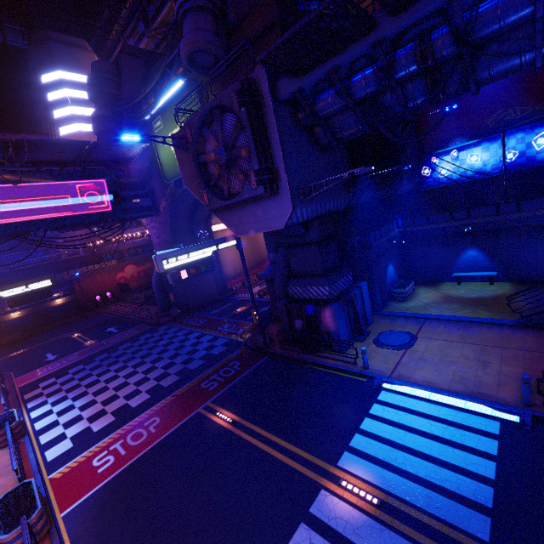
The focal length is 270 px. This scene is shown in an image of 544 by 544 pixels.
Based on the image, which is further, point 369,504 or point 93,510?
point 93,510

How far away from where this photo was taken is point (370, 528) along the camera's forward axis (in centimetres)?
679

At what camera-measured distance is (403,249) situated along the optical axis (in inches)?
858

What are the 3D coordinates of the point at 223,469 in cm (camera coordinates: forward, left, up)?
(938, 168, -681)

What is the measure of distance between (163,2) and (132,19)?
10977mm

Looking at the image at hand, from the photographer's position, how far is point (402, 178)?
837 inches

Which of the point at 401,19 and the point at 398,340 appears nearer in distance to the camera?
the point at 401,19

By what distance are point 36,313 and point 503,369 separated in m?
50.8

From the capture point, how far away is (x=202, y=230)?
3125 cm

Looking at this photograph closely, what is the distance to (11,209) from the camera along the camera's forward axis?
1972 cm

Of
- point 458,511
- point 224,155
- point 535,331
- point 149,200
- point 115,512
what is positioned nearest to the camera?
point 458,511

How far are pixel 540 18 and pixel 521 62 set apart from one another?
1263 mm

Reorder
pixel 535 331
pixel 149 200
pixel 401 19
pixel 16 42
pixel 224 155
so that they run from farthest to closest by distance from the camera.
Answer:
pixel 16 42, pixel 149 200, pixel 535 331, pixel 224 155, pixel 401 19

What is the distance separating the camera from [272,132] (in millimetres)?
10758

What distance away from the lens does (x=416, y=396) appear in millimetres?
10602

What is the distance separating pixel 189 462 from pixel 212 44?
64.5 feet

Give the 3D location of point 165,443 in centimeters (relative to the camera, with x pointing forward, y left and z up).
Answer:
(1122, 440, -706)

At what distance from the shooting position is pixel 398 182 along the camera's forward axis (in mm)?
21328

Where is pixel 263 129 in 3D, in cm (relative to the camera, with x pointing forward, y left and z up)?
(1064, 35, 557)

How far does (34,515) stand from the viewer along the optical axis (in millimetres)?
8070

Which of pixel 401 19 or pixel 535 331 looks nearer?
pixel 401 19

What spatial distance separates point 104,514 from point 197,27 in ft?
71.0

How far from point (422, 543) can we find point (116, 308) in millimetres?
38791
